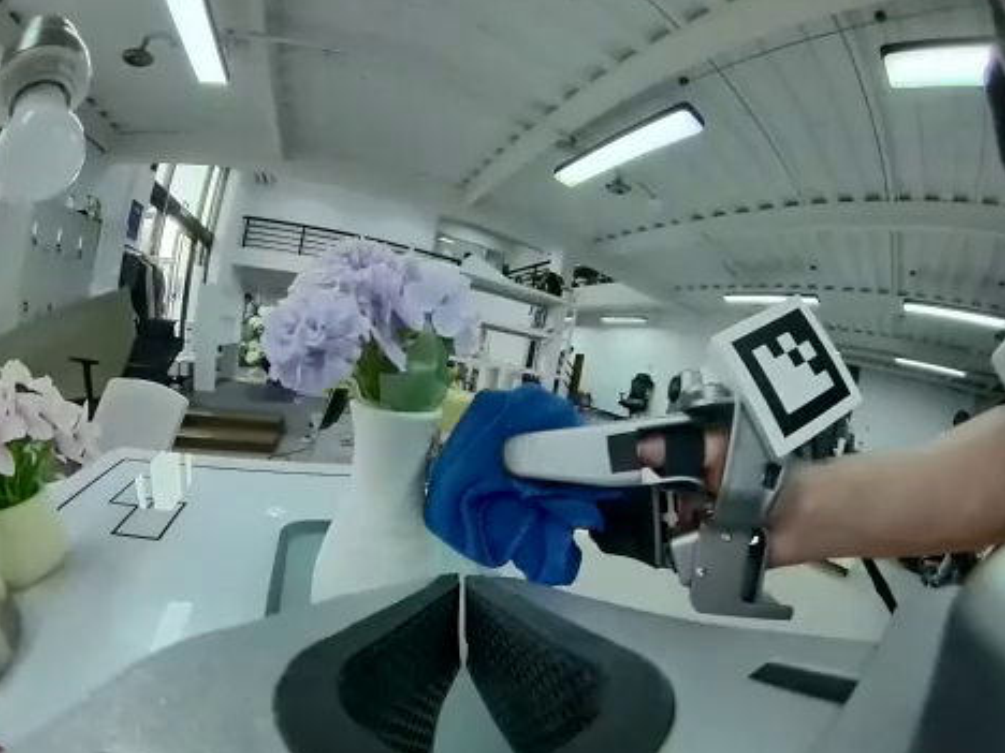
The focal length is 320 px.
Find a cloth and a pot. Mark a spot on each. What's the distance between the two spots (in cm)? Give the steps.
Cloth: pixel (503, 479), depth ~ 18.4 cm
Pot: pixel (379, 498), depth ~ 20.2 cm
Offset across the image ~ 7.9 cm
Depth offset = 20.2 - 18.4 = 1.8 cm
Straight-line distance = sqrt(offset across the image**2 + depth offset**2) = sqrt(7.9**2 + 1.8**2) = 8.1 cm
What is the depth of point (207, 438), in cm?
234.1
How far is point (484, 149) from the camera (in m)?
2.303
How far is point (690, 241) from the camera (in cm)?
290.9
